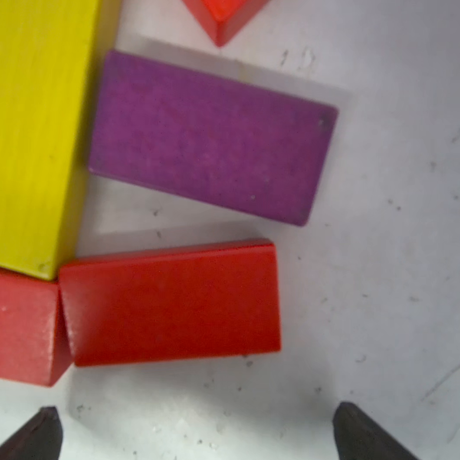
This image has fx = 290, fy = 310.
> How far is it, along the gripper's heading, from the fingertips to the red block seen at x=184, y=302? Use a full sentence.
Ignoring sideways offset, the red block seen at x=184, y=302 is ahead of the fingertips along the gripper's axis by 0.007 meters.
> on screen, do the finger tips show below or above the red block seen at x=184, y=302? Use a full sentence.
The finger tips appear below the red block seen at x=184, y=302 in the photo.
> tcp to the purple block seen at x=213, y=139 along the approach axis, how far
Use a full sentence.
Only counting the approach direction, the purple block seen at x=213, y=139 is forward of the fingertip plane by 0.018 meters.
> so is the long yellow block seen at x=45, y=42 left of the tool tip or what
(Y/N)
Y
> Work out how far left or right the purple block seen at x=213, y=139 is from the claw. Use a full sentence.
Centering the tool tip on the purple block seen at x=213, y=139 calls for a sideways translation of 0.004 meters right.
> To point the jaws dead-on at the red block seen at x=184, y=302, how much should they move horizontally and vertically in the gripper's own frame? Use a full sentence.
To line the gripper up with the red block seen at x=184, y=302 in its own frame, it should move 0.004 meters left and 0.039 meters up.
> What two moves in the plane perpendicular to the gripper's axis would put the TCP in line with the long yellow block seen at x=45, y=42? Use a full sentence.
To center the long yellow block seen at x=45, y=42 on the tool axis, the gripper moves 0.039 meters left and 0.100 meters up.
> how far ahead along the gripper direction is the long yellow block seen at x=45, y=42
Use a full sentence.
Along where the gripper points, the separation between its tips and the long yellow block seen at x=45, y=42 is 0.026 meters.
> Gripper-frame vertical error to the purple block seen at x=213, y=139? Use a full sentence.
In the tool frame, the vertical correction needed to align with the purple block seen at x=213, y=139 is 0.079 meters up.
